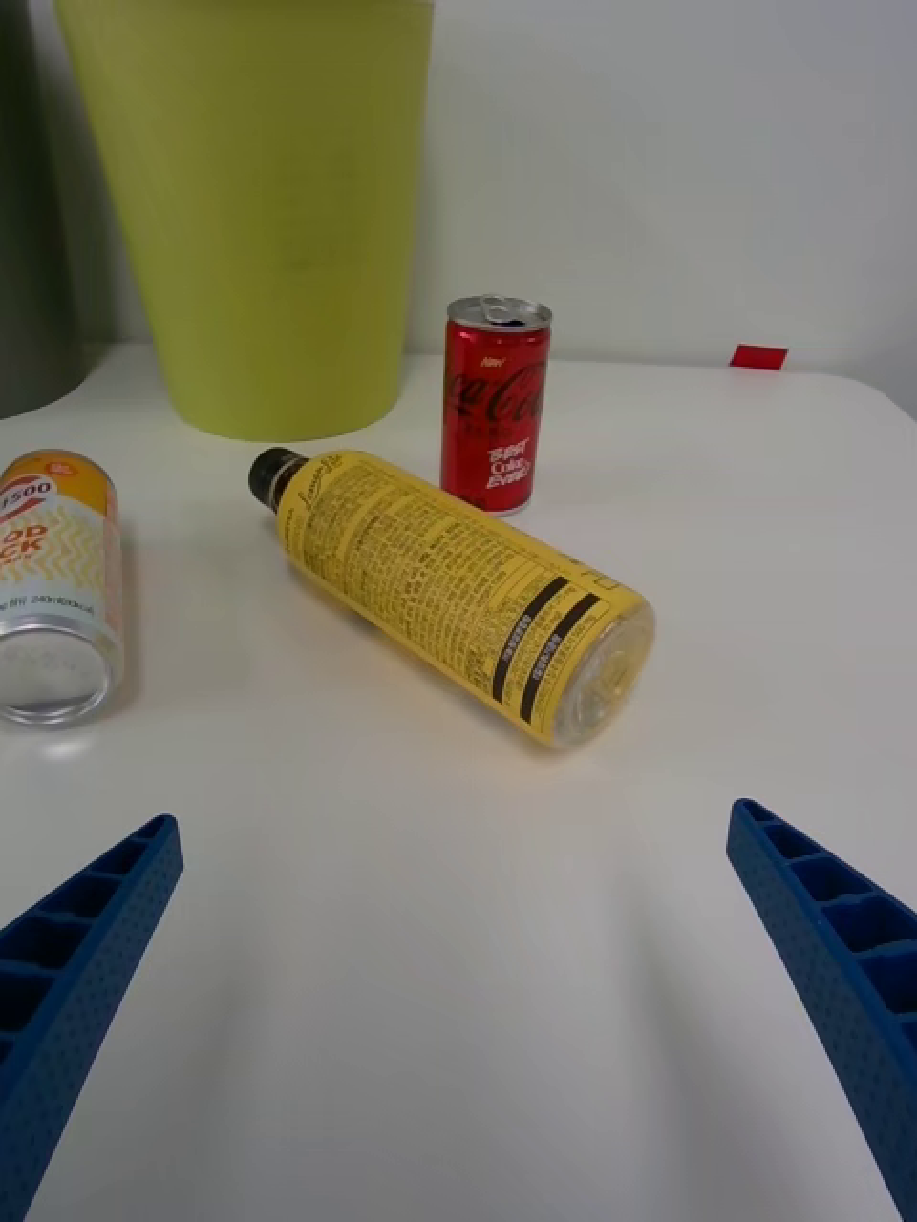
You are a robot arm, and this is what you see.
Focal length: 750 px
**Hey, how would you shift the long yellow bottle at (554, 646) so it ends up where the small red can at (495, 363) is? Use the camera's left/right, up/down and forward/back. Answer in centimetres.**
left by 1.3 cm, up by 13.0 cm, forward by 11.1 cm

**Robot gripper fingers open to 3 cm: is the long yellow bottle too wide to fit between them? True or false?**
true

